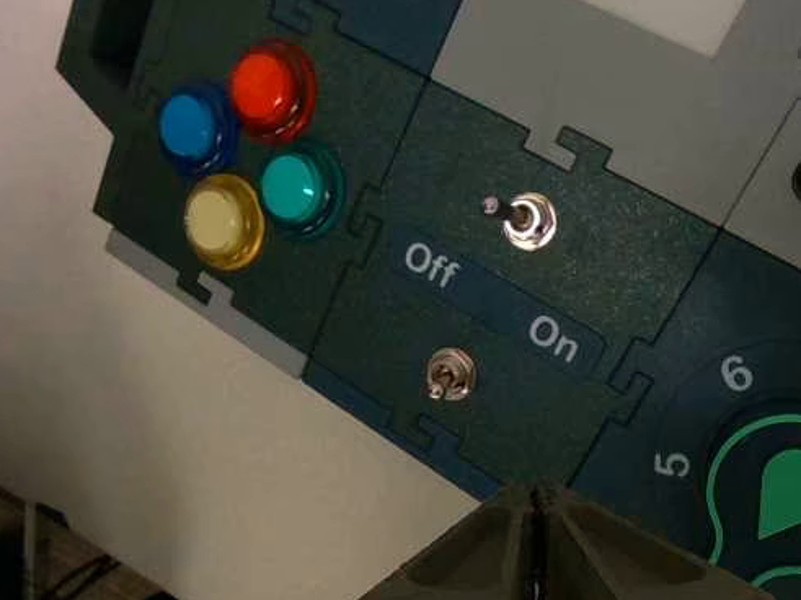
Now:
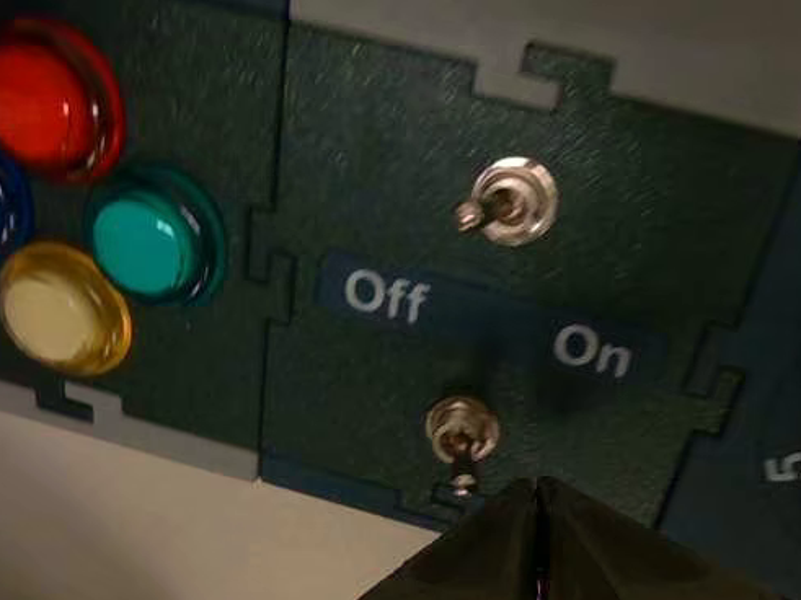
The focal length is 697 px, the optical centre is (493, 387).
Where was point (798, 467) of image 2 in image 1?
[676, 465]
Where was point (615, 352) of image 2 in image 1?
[569, 343]
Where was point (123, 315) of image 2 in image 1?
[259, 233]
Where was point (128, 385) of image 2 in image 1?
[241, 284]
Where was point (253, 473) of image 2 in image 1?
[299, 372]
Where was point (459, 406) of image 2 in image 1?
[454, 356]
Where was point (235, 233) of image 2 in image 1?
[350, 199]
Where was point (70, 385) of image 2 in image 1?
[204, 274]
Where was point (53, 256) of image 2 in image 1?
[233, 183]
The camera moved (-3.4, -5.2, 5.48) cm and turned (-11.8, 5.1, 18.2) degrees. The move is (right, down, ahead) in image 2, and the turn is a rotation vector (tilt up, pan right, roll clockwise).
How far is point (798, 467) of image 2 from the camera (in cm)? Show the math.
Same point in image 1: (676, 465)
Lens distortion: small
Without the rotation = (676, 465) rotated by (11.8, -5.1, -18.2) degrees = (605, 272)
Parallax in y = 272 − 467 = -195 px
Pixels from centre = 272 − 387 = -115 px
Depth = (focal length × move down − pixels from centre × move ahead) / parallax = (697 × (-5.2) − (-115) × 5.48) / (-195) = (-3624.4 − (-630.2)) / (-195) = -2994.2 / (-195) = 15.4 cm
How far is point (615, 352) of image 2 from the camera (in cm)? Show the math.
Same point in image 1: (569, 343)
Lens distortion: small
Without the rotation = (569, 343) rotated by (11.8, -5.1, -18.2) degrees = (468, 185)
Parallax in y = 185 − 352 = -167 px
Pixels from centre = 185 − 387 = -202 px
Depth = (focal length × move down − pixels from centre × move ahead) / parallax = (697 × (-5.2) − (-202) × 5.48) / (-167) = (-3624.4 − (-1106.96)) / (-167) = -2517.44 / (-167) = 15.1 cm
